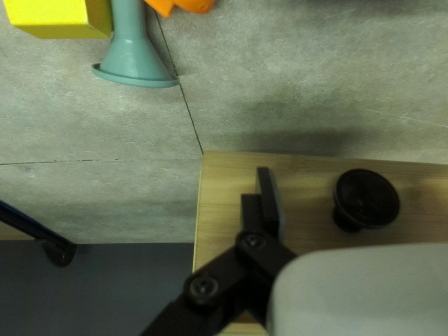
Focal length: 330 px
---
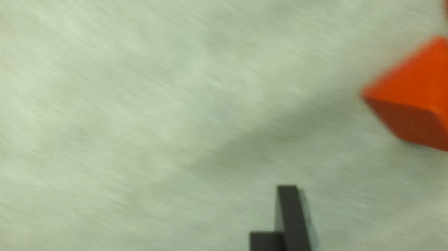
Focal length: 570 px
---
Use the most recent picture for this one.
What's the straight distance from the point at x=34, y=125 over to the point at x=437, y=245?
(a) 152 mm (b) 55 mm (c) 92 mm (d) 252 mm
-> (d) 252 mm
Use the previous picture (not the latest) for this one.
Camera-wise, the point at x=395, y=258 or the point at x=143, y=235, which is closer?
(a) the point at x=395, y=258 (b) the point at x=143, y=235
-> (a) the point at x=395, y=258
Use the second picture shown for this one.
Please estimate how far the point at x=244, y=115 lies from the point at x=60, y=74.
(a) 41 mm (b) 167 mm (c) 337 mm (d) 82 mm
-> (d) 82 mm
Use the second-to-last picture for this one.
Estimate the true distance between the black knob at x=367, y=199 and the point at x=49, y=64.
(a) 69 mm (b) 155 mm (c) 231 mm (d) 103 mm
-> (c) 231 mm
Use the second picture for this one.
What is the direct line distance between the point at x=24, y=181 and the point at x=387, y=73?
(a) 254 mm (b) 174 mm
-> (b) 174 mm
